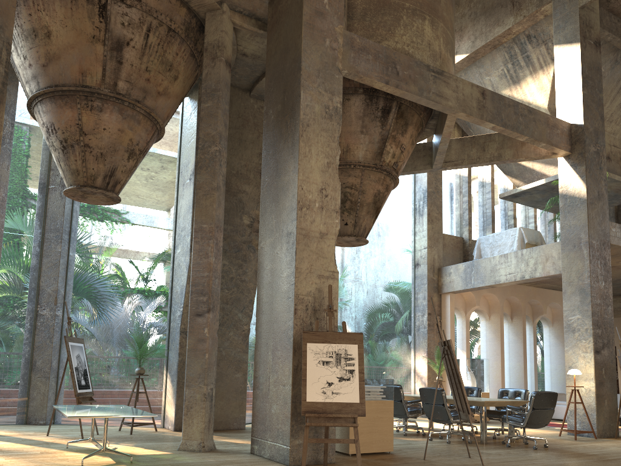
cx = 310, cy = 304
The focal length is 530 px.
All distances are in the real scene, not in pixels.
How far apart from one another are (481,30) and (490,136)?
3.81m

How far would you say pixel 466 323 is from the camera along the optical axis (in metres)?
15.1

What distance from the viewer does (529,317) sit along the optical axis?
54.0ft

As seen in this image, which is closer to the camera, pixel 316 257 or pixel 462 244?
pixel 316 257

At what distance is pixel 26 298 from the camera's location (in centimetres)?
3603

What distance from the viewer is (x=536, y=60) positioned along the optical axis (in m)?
13.0

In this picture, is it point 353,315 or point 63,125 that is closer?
point 63,125

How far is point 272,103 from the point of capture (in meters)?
7.38

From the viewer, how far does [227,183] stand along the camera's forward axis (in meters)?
9.88

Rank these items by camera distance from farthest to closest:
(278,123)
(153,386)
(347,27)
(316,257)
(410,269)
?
1. (410,269)
2. (153,386)
3. (347,27)
4. (278,123)
5. (316,257)

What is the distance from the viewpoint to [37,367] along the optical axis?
987cm

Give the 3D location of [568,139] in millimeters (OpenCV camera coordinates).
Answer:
(5298, -3403, 10942)

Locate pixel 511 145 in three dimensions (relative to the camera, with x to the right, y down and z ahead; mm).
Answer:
(4296, -3413, 11388)

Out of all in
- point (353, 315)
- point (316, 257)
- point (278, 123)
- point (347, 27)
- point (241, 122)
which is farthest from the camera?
point (353, 315)

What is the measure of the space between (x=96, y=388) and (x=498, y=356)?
30360 millimetres

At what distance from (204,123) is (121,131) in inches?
49.3

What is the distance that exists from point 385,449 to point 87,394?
15.5ft

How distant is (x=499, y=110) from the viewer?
9924mm

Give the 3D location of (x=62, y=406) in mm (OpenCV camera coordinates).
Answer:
(-3219, 1321, 6925)

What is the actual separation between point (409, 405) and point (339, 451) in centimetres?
281

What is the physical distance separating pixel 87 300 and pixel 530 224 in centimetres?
3176

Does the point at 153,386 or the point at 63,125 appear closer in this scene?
the point at 63,125

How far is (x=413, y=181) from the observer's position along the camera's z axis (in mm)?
49030
